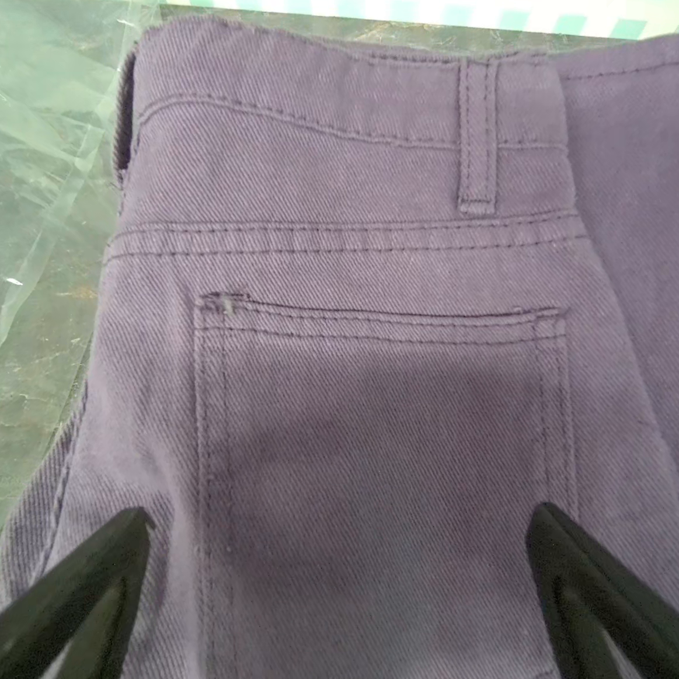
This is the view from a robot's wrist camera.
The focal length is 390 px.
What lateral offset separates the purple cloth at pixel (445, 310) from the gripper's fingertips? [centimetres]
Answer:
right by 3.7 cm
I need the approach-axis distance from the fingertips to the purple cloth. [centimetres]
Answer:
6.3 cm
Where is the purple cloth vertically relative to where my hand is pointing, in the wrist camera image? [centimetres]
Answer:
up by 2.8 cm
